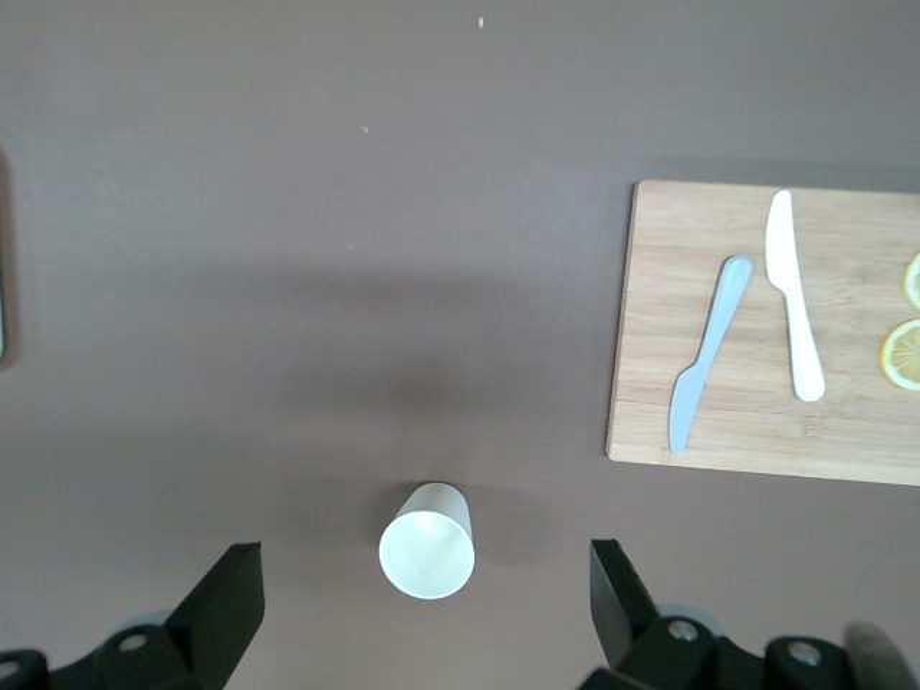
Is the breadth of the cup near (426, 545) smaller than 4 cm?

no

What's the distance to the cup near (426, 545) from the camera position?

Looks like 48.2 cm.

